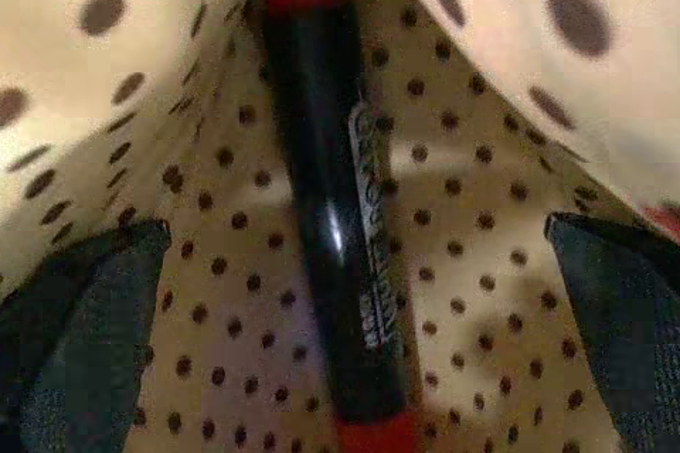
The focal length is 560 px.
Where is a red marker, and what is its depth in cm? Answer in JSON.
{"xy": [337, 230], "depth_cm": 11.9}
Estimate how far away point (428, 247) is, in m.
0.135
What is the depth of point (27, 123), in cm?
6.2
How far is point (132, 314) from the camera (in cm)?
8.5
